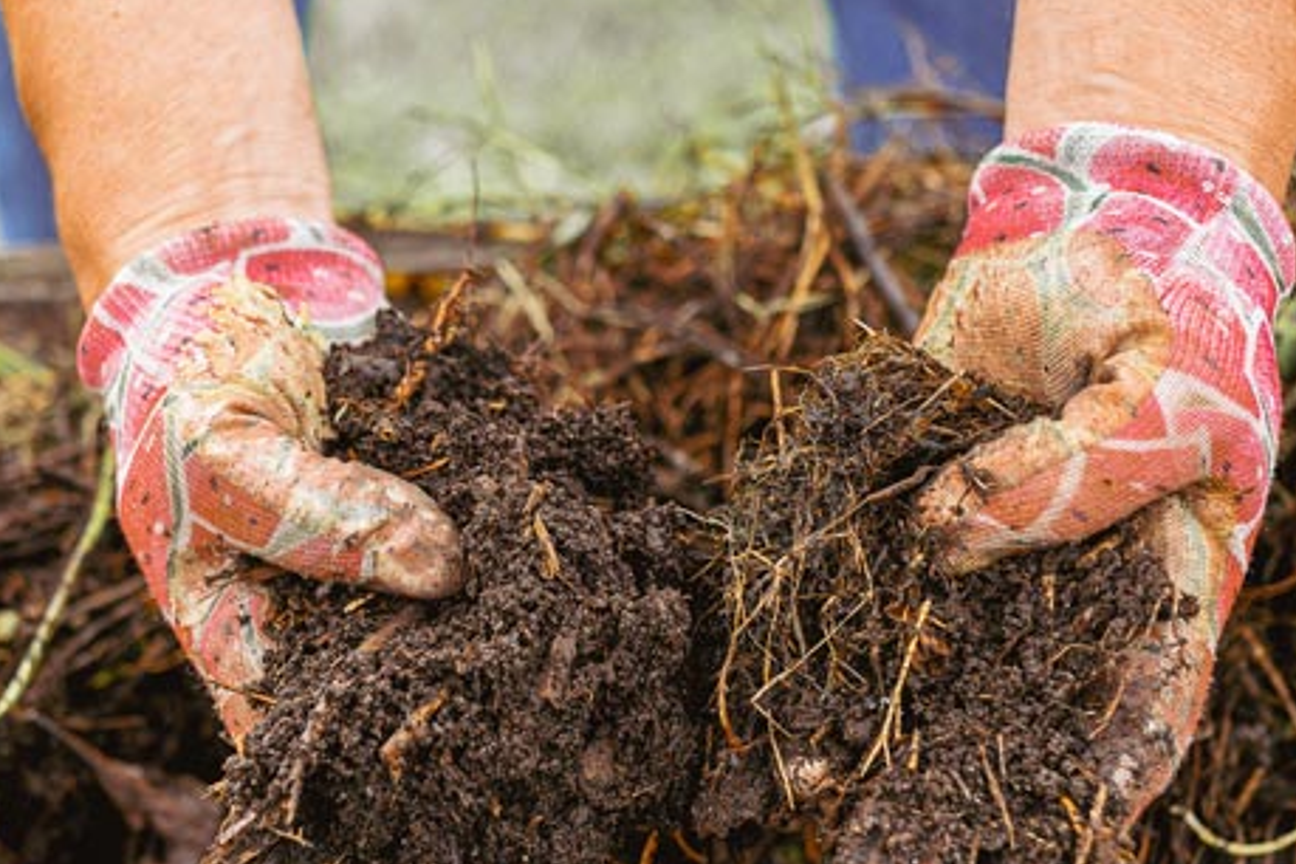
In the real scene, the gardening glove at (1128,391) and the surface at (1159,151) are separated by 2.9 inches, point to point.
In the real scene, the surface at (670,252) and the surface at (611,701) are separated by 12.2 inches, point to point.
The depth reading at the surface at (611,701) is 23.6 inches.
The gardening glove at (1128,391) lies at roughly 23.4 inches from the camera.
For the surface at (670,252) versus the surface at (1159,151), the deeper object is the surface at (670,252).
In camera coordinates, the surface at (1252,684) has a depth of 27.9 inches.
